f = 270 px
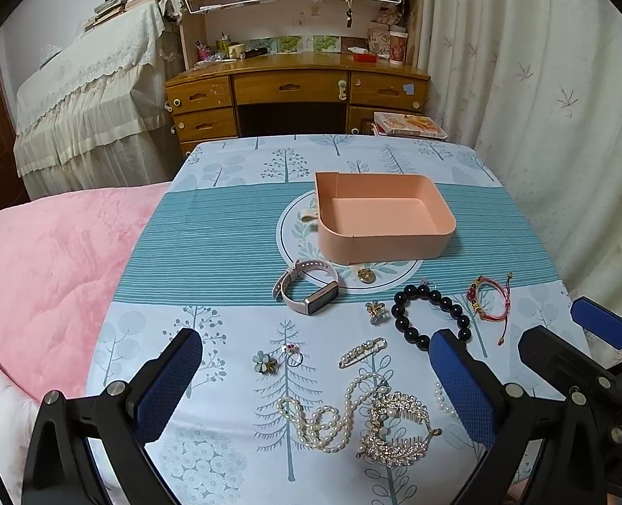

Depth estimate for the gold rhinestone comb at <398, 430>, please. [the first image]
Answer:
about 7.8in
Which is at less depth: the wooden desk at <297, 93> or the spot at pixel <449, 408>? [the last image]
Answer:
the spot at pixel <449, 408>
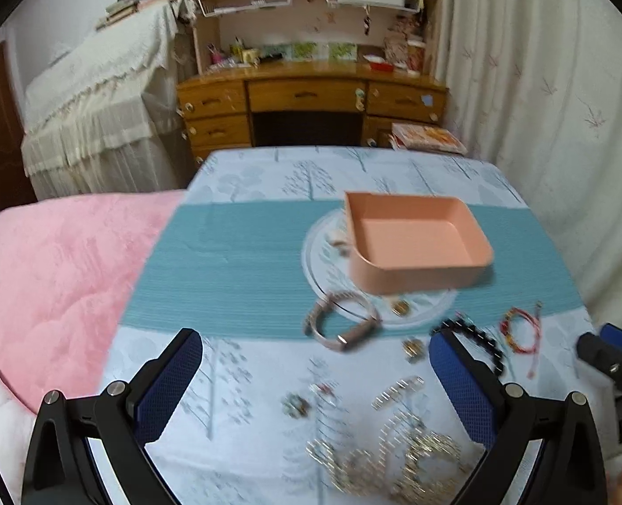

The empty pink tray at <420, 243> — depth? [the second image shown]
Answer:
about 13.6in
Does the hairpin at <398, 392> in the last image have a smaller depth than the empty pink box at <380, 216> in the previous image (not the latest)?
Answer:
yes
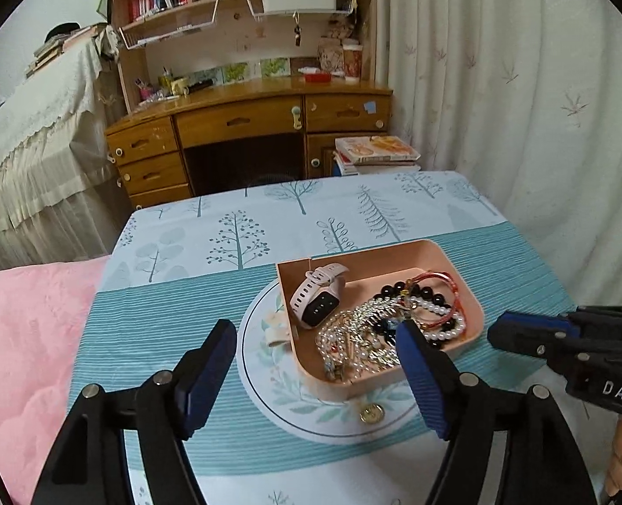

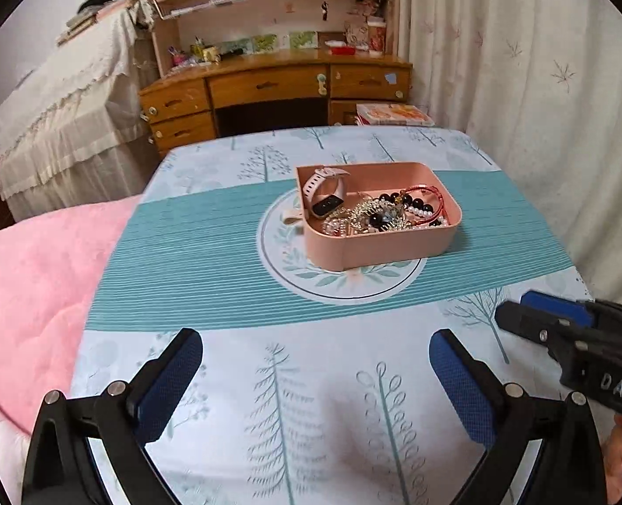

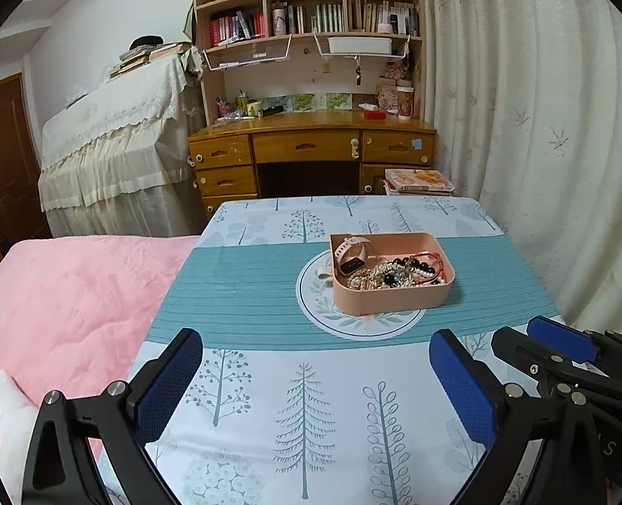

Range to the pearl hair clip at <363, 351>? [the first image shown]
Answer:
about 10.0in
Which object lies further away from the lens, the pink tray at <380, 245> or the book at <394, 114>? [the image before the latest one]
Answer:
the book
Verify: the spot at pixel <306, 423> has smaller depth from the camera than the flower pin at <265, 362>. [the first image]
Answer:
yes
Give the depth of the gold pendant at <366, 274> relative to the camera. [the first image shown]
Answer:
about 12.2in
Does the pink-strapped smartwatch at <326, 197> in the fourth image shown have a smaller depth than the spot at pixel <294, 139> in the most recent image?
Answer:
yes
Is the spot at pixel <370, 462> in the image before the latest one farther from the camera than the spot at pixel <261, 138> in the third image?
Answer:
no
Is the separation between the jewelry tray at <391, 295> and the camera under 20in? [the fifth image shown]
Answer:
yes
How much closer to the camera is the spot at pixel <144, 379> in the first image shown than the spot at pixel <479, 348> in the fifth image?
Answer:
8.7in
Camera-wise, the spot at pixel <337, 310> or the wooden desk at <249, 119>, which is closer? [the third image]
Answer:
the spot at pixel <337, 310>
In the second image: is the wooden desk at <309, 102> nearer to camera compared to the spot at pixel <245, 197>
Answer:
no
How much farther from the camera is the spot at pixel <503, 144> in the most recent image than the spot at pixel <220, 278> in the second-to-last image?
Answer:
11.7in
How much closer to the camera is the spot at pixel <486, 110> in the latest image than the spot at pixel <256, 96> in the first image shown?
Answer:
14.5in
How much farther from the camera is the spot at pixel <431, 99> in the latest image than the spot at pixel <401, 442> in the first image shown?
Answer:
34.3in
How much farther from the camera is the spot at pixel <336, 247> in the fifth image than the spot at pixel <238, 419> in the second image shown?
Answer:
9.2in
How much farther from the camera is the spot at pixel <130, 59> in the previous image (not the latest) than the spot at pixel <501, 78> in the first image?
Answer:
13.5in
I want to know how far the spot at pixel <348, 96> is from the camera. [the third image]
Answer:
about 34.7in
